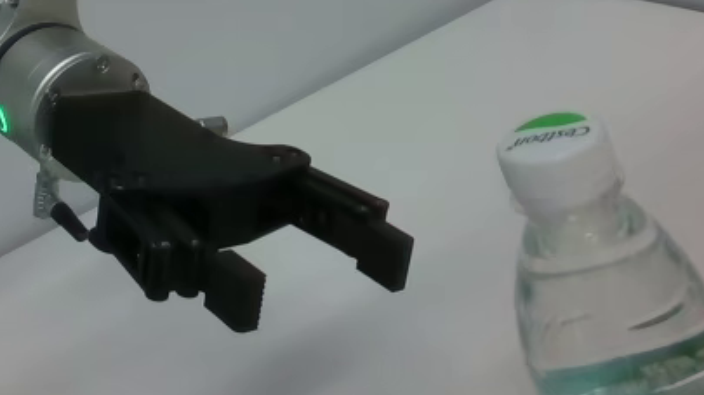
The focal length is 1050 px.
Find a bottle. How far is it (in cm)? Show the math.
Position in the image: (623, 333)
Endpoints: (520, 333), (700, 281)
Size in pixels = sqrt((700 - 520)**2 + (333 - 281)**2) = 187 px
True size ~ 5.6 cm
Depth = focal length * true size / size in pixels = 1050 * 5.6 / 187 = 31.4 cm
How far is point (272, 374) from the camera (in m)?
0.570
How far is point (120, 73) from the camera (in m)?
0.461
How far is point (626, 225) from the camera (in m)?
0.317
